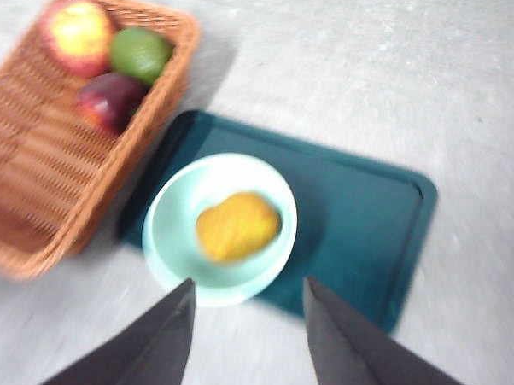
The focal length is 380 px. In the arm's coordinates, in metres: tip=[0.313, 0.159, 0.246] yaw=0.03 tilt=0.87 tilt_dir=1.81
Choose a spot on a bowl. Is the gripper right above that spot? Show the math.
Bowl: at (175, 258)
Going straight down, the gripper lands at: (308, 353)
Gap right in the picture ≈ -0.102 m
Gap up in the picture ≈ 0.072 m
Picture right, in the arm's axes = (cos(yaw), sin(yaw)) = (cos(0.03), sin(0.03)) = (1.000, 0.030)
Picture up, in the arm's axes = (-sin(yaw), cos(yaw)) = (-0.030, 1.000)
Move = gap right · picture right + gap up · picture up = -0.102 · (1.000, 0.030) + 0.072 · (-0.030, 1.000) = (-0.104, 0.069) m
Goal = tip + move = (0.313, 0.159) + (-0.104, 0.069) = (0.209, 0.228) m
Distance to move = √((-0.104)² + 0.069²) = 0.125 m
Lined up (within 0.02 m)? 0.125 ≥ 0.02, so no
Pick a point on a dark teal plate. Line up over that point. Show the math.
Dark teal plate: at (365, 209)
Going straight down, the gripper lands at: (308, 353)
Gap right in the picture ≈ 0.059 m
Gap up in the picture ≈ 0.117 m
Picture right, in the arm's axes = (cos(yaw), sin(yaw)) = (cos(0.03), sin(0.03)) = (1.000, 0.030)
Picture up, in the arm's axes = (-sin(yaw), cos(yaw)) = (-0.030, 1.000)
Move = gap right · picture right + gap up · picture up = 0.059 · (1.000, 0.030) + 0.117 · (-0.030, 1.000) = (0.055, 0.119) m
Goal = tip + move = (0.313, 0.159) + (0.055, 0.119) = (0.368, 0.278) m
Distance to move = √(0.055² + 0.119²) = 0.131 m
Already lined up (within 0.02 m)? 0.131 ≥ 0.02, so no
